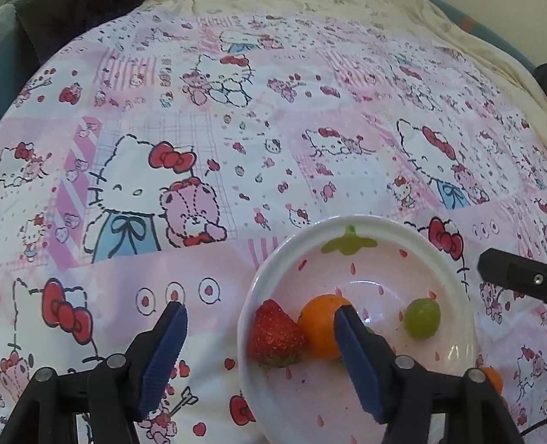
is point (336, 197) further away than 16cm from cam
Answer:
Yep
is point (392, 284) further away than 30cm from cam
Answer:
Nope
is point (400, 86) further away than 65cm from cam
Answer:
Nope
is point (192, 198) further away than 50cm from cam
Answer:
Nope
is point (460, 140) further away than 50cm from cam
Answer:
Nope
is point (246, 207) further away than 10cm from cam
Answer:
Yep
